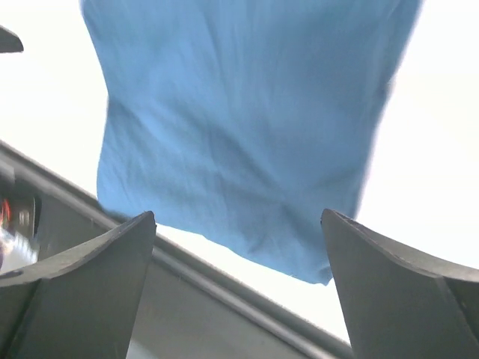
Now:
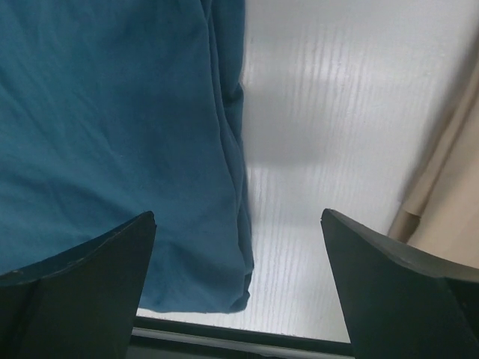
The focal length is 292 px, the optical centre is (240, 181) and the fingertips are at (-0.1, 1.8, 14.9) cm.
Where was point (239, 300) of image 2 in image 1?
[327, 269]
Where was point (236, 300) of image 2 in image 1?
[324, 268]
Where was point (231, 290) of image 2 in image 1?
[323, 256]
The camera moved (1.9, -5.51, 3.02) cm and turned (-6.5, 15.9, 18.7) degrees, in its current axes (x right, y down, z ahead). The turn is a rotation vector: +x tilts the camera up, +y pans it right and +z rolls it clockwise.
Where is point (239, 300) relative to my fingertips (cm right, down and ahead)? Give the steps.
Match in image 1: (327, 269)
Lens distortion: small
Corrected for the turn = (327, 269) rotated by (6.5, -15.9, -18.7) degrees = (260, 213)
Disparity in y = 213 − 300 = -87 px
Pixels from centre = 213 − 181 = 32 px
Depth = (focal length × move down − pixels from centre × move ahead) ÷ disparity = (292 × (-5.51) − 32 × 3.02) ÷ (-87) = (-1608.92 − 96.64) ÷ (-87) = -1705.56 ÷ (-87) = 19.6 cm
Right of the camera = (x − centre x) × depth ÷ focal length = (239 − 240) × 19.6 ÷ 292 = -0.1 cm
Down from the camera = (y − centre y) × depth ÷ focal length = (300 − 181) × 19.6 ÷ 292 = 8.0 cm
Offset = (right, down, depth) − fingertips = (-0.1, 8.0, 19.6) − (-0.1, 1.8, 14.9) = (0.0, 6.2, 4.7) cm
Between the fingers? no
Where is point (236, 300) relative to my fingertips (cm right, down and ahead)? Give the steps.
Match in image 1: (324, 268)
Lens distortion: small
Corrected for the turn = (324, 268) rotated by (6.5, -15.9, -18.7) degrees = (258, 214)
Disparity in y = 214 − 300 = -86 px
Pixels from centre = 214 − 181 = 33 px
Depth = (focal length × move down − pixels from centre × move ahead) ÷ disparity = (292 × (-5.51) − 33 × 3.02) ÷ (-86) = (-1608.92 − 99.66) ÷ (-86) = -1708.58 ÷ (-86) = 19.9 cm
Right of the camera = (x − centre x) × depth ÷ focal length = (236 − 240) × 19.9 ÷ 292 = -0.3 cm
Down from the camera = (y − centre y) × depth ÷ focal length = (300 − 181) × 19.9 ÷ 292 = 8.1 cm
Offset = (right, down, depth) − fingertips = (-0.3, 8.1, 19.9) − (-0.1, 1.8, 14.9) = (-0.2, 6.3, 5.0) cm
Between the fingers? no
